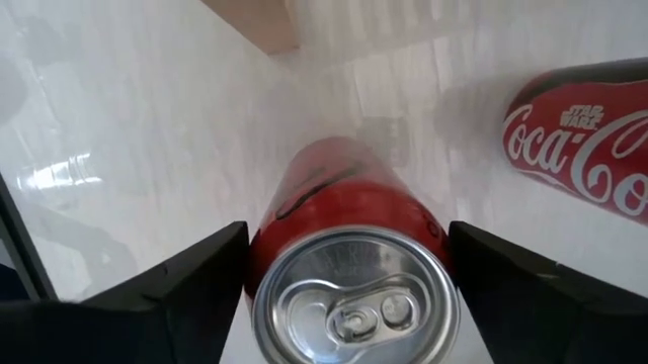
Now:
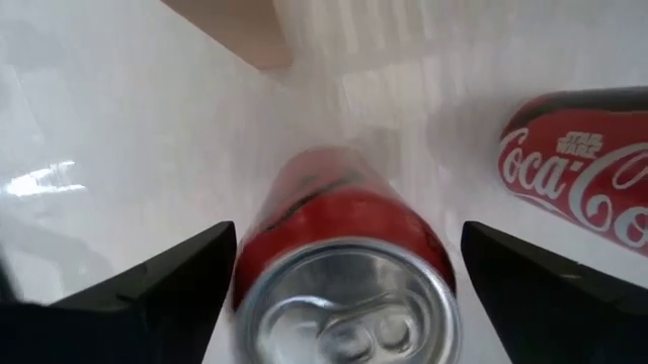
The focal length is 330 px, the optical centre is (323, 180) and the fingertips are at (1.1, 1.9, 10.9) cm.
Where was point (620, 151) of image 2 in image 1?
[620, 120]
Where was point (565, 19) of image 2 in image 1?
out of view
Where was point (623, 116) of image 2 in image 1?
[624, 86]
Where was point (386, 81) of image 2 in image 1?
[392, 66]
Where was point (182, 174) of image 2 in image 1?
[196, 162]
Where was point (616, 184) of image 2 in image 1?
[615, 153]
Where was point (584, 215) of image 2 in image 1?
[585, 187]
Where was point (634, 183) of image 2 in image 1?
[633, 151]
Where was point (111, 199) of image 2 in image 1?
[128, 190]
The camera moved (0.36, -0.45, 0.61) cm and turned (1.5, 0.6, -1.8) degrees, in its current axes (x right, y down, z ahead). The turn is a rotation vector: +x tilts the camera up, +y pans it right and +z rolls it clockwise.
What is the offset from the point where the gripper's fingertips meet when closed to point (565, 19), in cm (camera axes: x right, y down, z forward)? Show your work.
Same point in image 1: out of view, so can't triangulate
Estimated depth ≈ 17.9 cm
Right of the camera ≈ 13.4 cm
Down from the camera ≈ -8.9 cm
Offset = (right, down, depth) − fingertips = (13.4, -8.9, 17.9) − (1.1, 1.9, 10.9) = (12.3, -10.8, 7.0) cm
Would the fingertips close on that exact spot? no
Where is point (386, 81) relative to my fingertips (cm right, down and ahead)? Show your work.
Same point in image 1: (392, 66)
Lens distortion: small
Without the rotation = (392, 66) rotated by (-1.5, -0.6, 1.8) degrees = (391, 78)
Parallax in x = 391 − 386 = 5 px, too small to triangulate
Estimated depth ≈ 18.3 cm
Right of the camera = (x − centre x) × depth / focal length = (386 − 323) × 18.3 / 330 = 3.5 cm
Down from the camera = (y − centre y) × depth / focal length = (81 − 180) × 18.3 / 330 = -5.5 cm
Offset = (right, down, depth) − fingertips = (3.5, -5.5, 18.3) − (1.1, 1.9, 10.9) = (2.4, -7.4, 7.4) cm
Would the fingertips close on that exact spot? no
